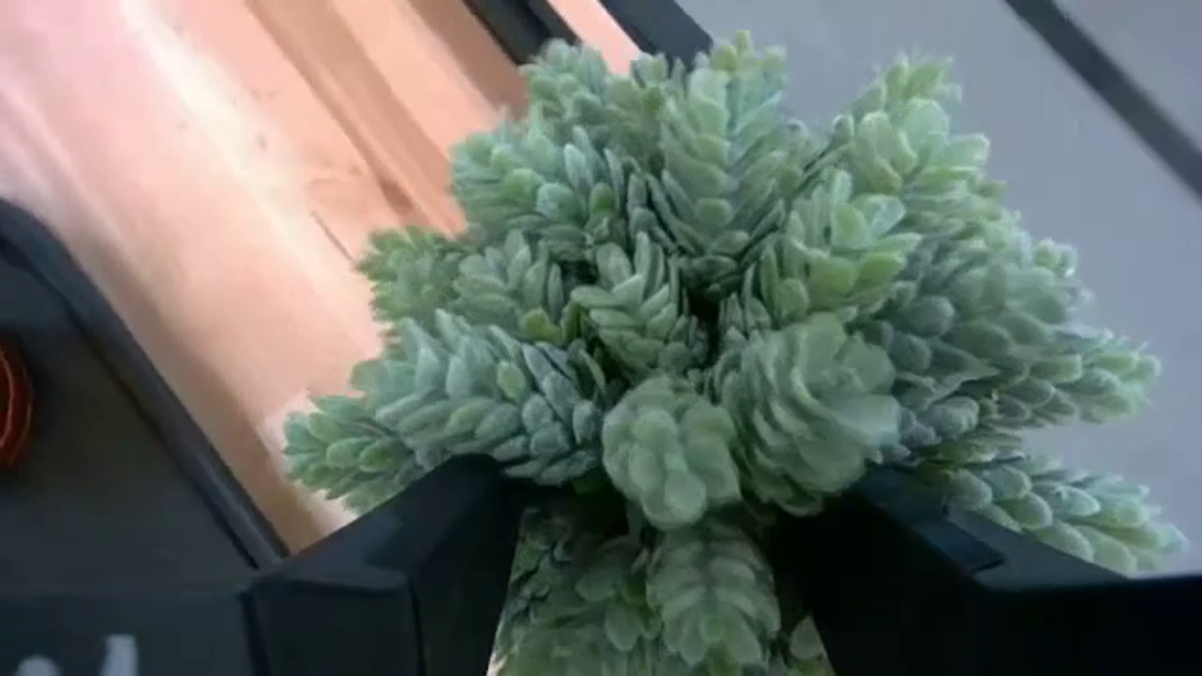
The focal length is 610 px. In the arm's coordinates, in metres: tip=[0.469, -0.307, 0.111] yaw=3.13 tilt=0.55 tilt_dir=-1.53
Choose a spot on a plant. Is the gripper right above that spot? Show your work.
Plant: pixel (744, 307)
Going straight down, the gripper lands at: (654, 447)
Offset right in the picture ≈ 0.013 m
Offset up in the picture ≈ 0.020 m
Picture right, in the arm's axes = (cos(yaw), sin(yaw)) = (cos(3.13), sin(3.13)) = (-1.000, 0.012)
Picture up, in the arm's axes = (-sin(yaw), cos(yaw)) = (-0.012, -1.000)
Move = offset right × picture right + offset up × picture up = 0.013 × (-1.000, 0.012) + 0.020 × (-0.012, -1.000) = (-0.013, -0.020) m
Goal = tip + move = (0.469, -0.307) + (-0.013, -0.020) = (0.456, -0.327) m
Length of the move = √((-0.013)² + (-0.020)²) = 0.024 m
Lined up (within 0.02 m)? 0.024 ≥ 0.02, so no
